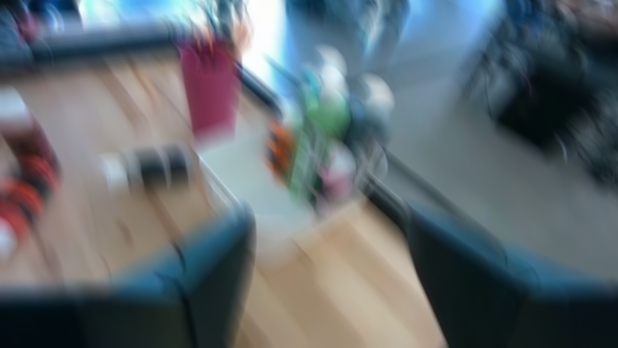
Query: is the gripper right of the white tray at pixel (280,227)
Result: yes
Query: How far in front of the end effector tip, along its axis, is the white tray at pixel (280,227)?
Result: Roughly 157 millimetres ahead of the tips.
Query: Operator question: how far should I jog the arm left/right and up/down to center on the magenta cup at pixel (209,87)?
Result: Approximately 134 millimetres to the left and 15 millimetres up.
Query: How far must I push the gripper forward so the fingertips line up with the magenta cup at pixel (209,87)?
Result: Something like 310 millimetres.
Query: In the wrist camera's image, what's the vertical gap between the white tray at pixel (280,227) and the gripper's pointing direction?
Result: Estimate: 95 millimetres down.
